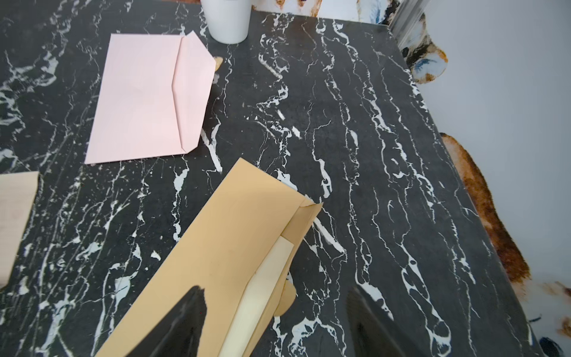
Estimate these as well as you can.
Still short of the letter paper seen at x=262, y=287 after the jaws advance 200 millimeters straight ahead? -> no
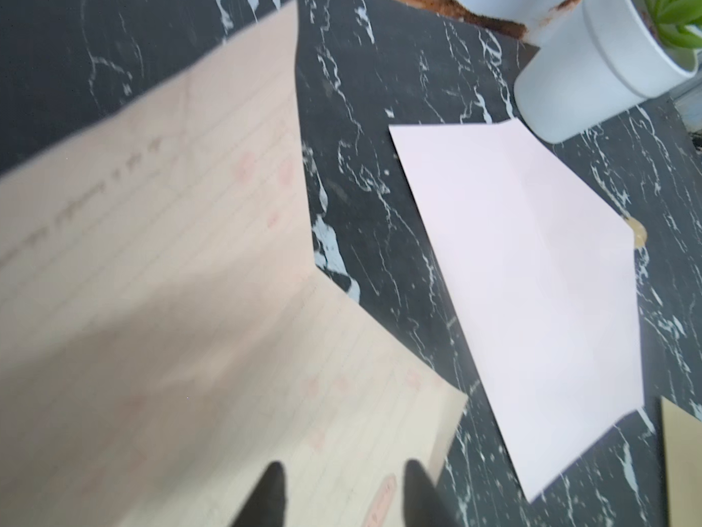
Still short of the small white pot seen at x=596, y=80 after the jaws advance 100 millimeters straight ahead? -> yes
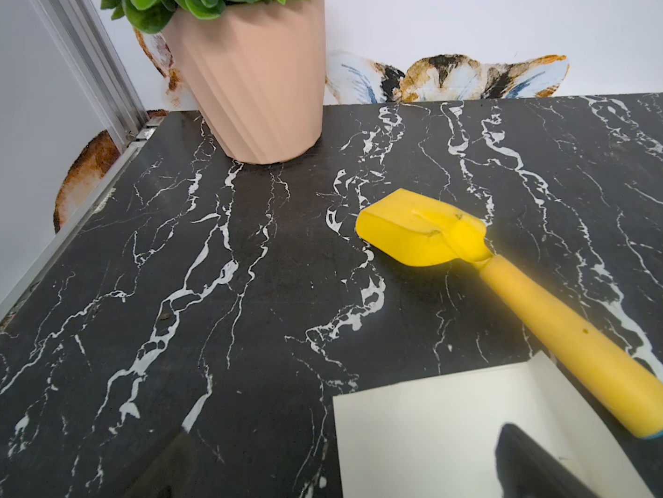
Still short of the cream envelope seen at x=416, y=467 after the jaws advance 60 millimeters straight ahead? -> no
